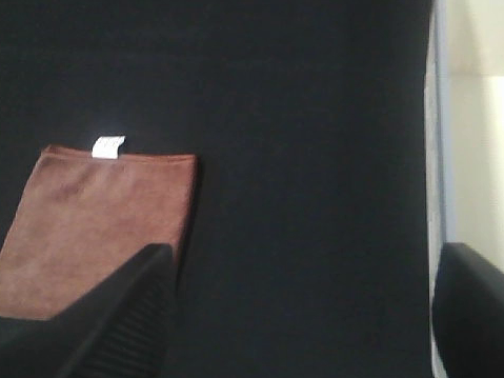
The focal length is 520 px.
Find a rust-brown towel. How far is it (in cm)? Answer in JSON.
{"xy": [89, 212], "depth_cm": 51.6}
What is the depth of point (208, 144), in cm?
55.1
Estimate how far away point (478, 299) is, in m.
0.096
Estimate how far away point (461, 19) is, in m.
0.493
